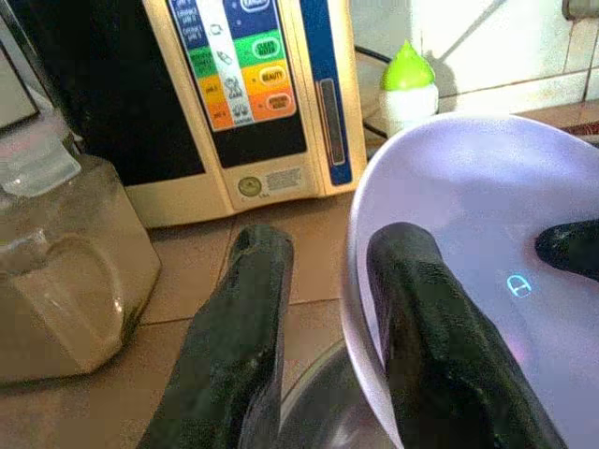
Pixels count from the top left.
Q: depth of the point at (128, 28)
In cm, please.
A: Its depth is about 25.0 cm.
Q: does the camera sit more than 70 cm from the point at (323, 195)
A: Nope.
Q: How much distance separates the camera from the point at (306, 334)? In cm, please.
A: 23.3 cm.
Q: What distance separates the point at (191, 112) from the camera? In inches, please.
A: I'd estimate 11.0 in.
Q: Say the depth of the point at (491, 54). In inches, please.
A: Depth: 16.4 in.
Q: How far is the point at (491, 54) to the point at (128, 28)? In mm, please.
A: That's roughly 373 mm.
